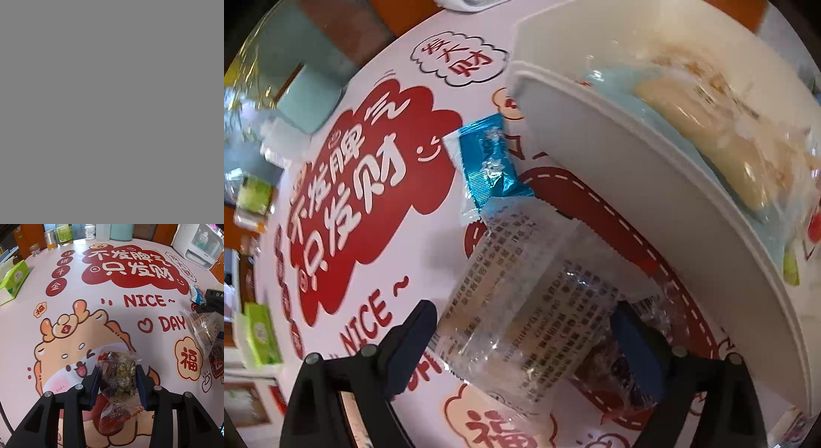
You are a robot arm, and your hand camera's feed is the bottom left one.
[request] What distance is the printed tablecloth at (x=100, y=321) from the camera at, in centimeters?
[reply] The depth is 17.2 centimeters.
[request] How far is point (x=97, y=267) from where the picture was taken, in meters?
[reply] The camera is 0.229 meters from point (x=97, y=267).
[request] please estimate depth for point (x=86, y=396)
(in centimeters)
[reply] I'd say 6.7 centimeters.
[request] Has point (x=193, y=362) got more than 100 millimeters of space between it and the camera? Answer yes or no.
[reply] Yes.
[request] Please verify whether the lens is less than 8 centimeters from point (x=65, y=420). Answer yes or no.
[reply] Yes.
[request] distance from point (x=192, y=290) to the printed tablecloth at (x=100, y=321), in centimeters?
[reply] Best guess: 26.6 centimeters.
